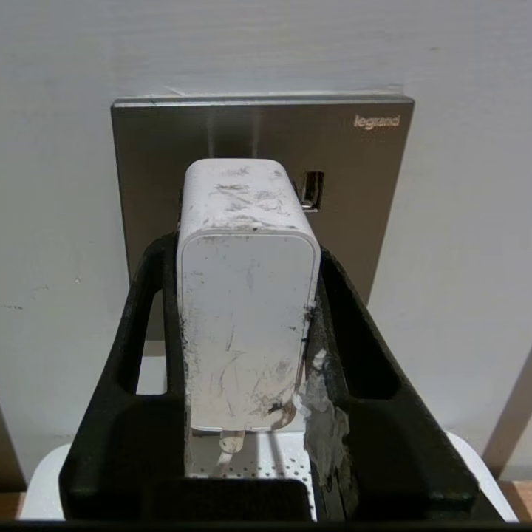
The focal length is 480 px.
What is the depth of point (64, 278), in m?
0.184
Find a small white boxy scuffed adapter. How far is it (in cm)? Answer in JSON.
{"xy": [246, 248], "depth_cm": 10.8}
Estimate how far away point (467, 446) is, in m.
0.241
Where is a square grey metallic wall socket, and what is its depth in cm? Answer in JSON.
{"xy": [332, 135], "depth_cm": 14.3}
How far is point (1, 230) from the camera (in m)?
0.171
